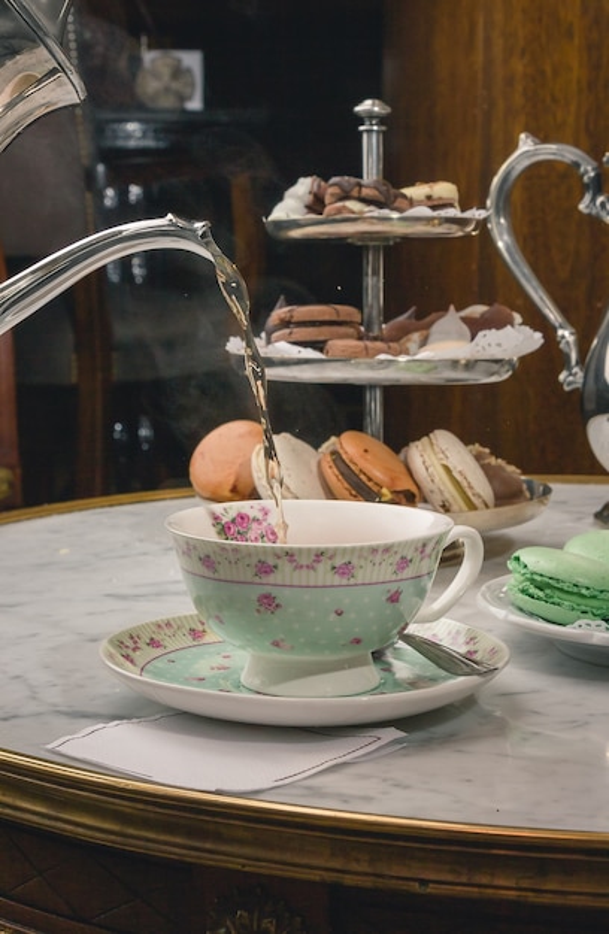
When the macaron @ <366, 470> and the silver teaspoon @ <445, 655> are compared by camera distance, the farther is the macaron.
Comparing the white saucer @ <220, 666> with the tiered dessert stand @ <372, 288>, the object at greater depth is the tiered dessert stand.
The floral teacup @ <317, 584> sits 760 mm from the camera.
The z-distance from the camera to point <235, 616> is 772 mm.
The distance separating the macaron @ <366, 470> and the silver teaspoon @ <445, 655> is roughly 257 mm.
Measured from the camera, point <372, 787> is 712 mm away.
